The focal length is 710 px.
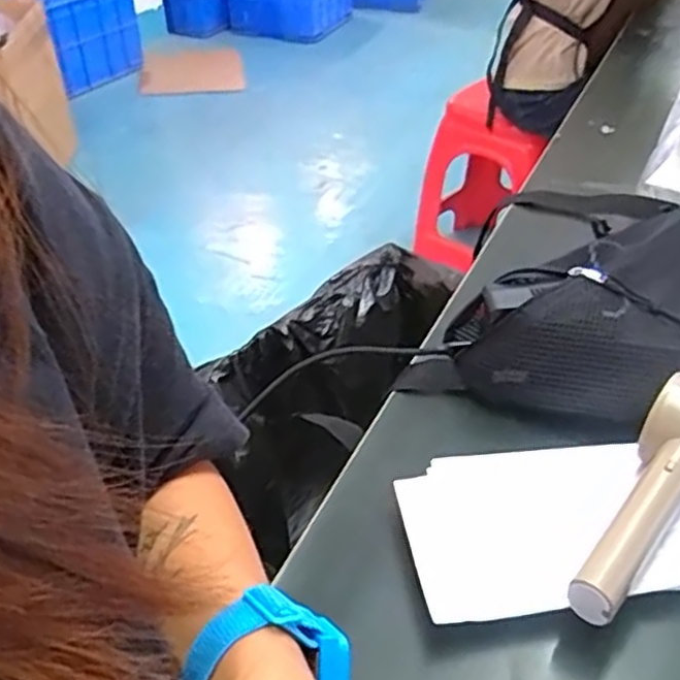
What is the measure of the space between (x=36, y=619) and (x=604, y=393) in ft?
1.234

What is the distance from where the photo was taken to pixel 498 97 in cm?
153.2

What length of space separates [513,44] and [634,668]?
1.384 meters

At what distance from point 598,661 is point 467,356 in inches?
8.71

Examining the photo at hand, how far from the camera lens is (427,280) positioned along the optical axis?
2.951 ft

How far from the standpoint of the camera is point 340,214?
2356 mm

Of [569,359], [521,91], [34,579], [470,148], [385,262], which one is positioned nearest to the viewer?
[34,579]

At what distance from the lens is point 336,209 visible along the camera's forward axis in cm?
237.3

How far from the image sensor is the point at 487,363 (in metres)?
0.494

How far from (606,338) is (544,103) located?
3.600 feet

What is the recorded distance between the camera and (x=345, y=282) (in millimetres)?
874

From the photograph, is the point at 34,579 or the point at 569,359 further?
the point at 569,359

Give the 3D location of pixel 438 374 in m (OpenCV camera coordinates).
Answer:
(0.072, 0.026, 0.519)

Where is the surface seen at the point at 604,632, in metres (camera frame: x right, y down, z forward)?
(0.137, 0.151, 0.355)

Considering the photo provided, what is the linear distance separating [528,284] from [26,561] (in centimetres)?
38.8

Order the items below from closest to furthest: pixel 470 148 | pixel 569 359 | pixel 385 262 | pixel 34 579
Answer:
pixel 34 579 < pixel 569 359 < pixel 385 262 < pixel 470 148

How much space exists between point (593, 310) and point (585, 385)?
5.0cm

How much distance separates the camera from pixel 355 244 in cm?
233.3

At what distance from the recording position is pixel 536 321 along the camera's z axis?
46.5cm

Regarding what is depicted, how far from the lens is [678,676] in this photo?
33.2 cm

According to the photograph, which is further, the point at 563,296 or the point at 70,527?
the point at 563,296

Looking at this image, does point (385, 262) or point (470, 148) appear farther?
point (470, 148)

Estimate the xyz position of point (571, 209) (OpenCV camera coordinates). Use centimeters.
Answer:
(23.4, -13.0, 71.6)
